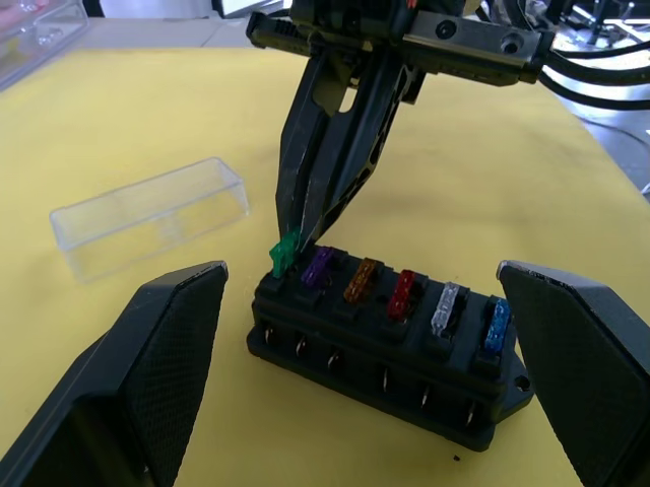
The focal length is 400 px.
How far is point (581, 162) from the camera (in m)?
0.277
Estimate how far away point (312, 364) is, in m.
0.156
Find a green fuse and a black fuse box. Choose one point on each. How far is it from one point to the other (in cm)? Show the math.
Green fuse: pixel (282, 254), depth: about 15.3 cm
Black fuse box: pixel (441, 383), depth: about 13.2 cm
Gap in the image plane: about 6.9 cm
Depth gap = 15.3 - 13.2 = 2.1 cm
Distance = sqrt(gap in the image plane^2 + depth gap^2) = sqrt(6.9^2 + 2.1^2) = 7.2 cm
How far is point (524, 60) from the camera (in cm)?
11.7
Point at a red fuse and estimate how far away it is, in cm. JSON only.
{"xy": [398, 306], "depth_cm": 14.1}
